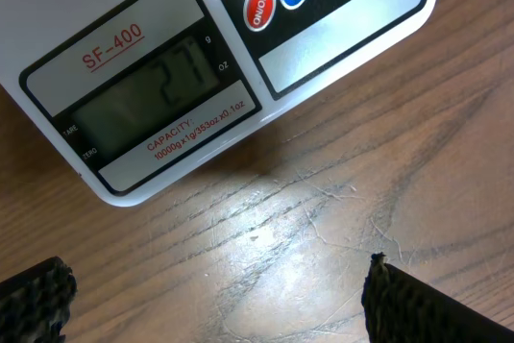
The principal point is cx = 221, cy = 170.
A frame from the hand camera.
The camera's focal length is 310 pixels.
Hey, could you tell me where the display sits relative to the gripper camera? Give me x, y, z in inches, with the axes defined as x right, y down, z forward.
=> (-1.2, -1.0, 4.5)
